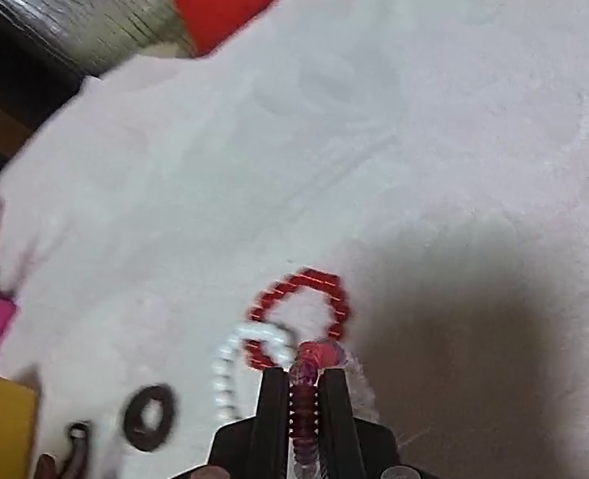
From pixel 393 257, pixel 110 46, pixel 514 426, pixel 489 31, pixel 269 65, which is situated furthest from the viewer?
pixel 110 46

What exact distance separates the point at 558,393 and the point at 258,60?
42.9 cm

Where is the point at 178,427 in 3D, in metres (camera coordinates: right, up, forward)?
(-0.067, -0.109, 0.269)

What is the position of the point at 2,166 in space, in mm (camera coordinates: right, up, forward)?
(-672, 172, 999)

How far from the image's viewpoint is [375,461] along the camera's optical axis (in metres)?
0.084

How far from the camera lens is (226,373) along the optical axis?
264mm

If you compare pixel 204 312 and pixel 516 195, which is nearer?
pixel 516 195

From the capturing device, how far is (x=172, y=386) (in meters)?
0.292

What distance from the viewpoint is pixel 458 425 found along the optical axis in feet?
0.568

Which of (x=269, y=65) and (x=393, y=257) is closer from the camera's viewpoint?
(x=393, y=257)

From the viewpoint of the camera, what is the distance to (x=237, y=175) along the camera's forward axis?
0.376m

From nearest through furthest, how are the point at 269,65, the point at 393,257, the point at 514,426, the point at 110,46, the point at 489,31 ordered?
the point at 514,426, the point at 393,257, the point at 489,31, the point at 269,65, the point at 110,46

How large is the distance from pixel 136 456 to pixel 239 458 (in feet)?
0.774

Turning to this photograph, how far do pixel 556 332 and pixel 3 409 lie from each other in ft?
1.416

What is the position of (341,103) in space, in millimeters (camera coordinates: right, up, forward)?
(33, 95, 337)

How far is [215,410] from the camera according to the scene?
0.844 feet

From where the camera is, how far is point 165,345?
12.60 inches

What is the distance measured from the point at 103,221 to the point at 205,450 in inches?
14.51

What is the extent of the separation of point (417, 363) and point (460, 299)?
0.107 feet

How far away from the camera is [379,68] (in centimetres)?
33.3

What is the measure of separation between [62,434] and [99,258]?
0.612 ft

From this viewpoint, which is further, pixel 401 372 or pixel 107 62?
pixel 107 62

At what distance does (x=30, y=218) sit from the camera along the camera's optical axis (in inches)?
26.82
